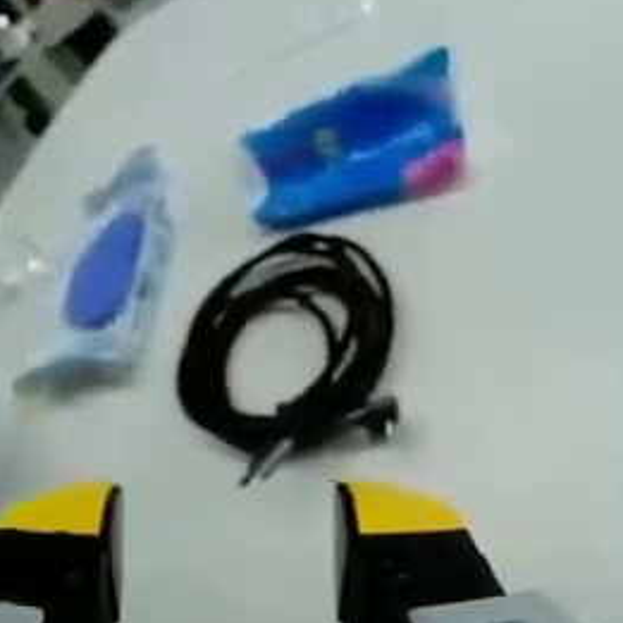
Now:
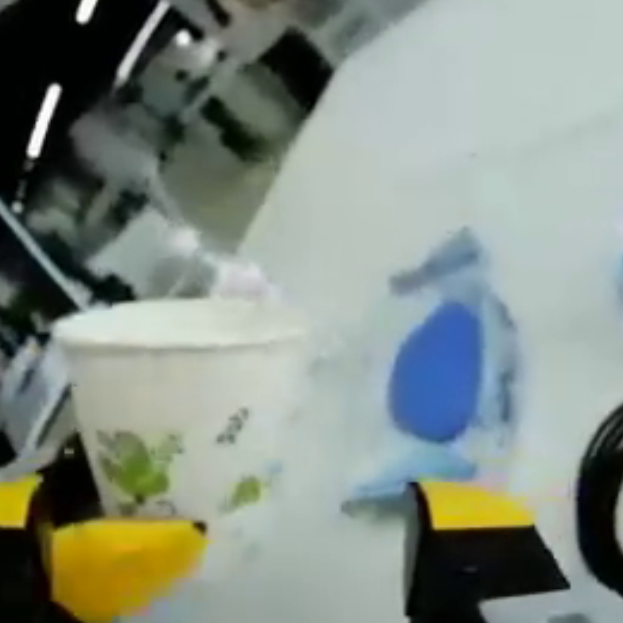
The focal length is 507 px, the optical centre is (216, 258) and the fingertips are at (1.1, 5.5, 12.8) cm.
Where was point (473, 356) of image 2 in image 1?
[133, 254]
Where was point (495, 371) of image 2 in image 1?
[145, 263]
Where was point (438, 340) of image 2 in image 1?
[109, 244]
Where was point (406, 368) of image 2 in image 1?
[82, 272]
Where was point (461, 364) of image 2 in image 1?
[123, 262]
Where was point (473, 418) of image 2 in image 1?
[123, 305]
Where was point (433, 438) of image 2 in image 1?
[90, 326]
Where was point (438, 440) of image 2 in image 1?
[94, 327]
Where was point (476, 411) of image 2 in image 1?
[126, 299]
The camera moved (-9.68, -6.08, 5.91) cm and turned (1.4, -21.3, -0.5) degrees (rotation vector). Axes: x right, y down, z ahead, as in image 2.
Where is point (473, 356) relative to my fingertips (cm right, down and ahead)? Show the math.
In image 1: (133, 254)
Lens distortion: too large to triangulate
Estimated depth ≈ 30.3 cm
Right of the camera ≈ 17.2 cm
Down from the camera ≈ 6.6 cm
Offset = (right, down, depth) - fingertips = (17.2, 6.6, 30.3) - (1.1, 5.5, 12.8) = (16.1, 1.1, 17.5) cm
Between the fingers? no
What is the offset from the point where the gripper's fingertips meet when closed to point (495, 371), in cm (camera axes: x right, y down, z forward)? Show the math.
In image 1: (145, 263)
Lens distortion: too large to triangulate
Estimated depth ≈ 28.2 cm
Right of the camera ≈ 17.7 cm
Down from the camera ≈ 7.2 cm
Offset = (right, down, depth) - fingertips = (17.7, 7.2, 28.2) - (1.1, 5.5, 12.8) = (16.6, 1.7, 15.4) cm
Between the fingers? no
